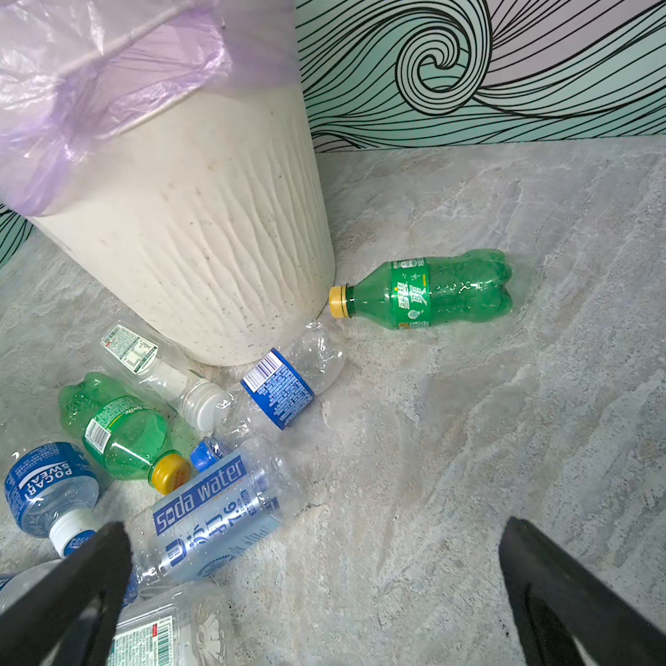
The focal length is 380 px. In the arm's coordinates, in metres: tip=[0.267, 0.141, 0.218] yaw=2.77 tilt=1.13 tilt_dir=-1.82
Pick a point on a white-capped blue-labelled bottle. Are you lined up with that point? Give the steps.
White-capped blue-labelled bottle: pixel (52, 487)
Going straight down, the gripper lands at: (385, 599)
Error right in the picture ≈ -0.263 m
Error up in the picture ≈ 0.075 m
Picture right, in the arm's axes = (cos(yaw), sin(yaw)) = (cos(2.77), sin(2.77)) = (-0.932, 0.363)
Picture up, in the arm's axes = (-sin(yaw), cos(yaw)) = (-0.363, -0.932)
Move = error right × picture right + error up × picture up = -0.263 × (-0.932, 0.363) + 0.075 × (-0.363, -0.932) = (0.218, -0.165) m
Target = tip + move = (0.267, 0.141) + (0.218, -0.165) = (0.485, -0.024) m
Distance to move = √(0.218² + (-0.165)²) = 0.273 m
Lined up (within 0.02 m)? 0.273 ≥ 0.02, so no
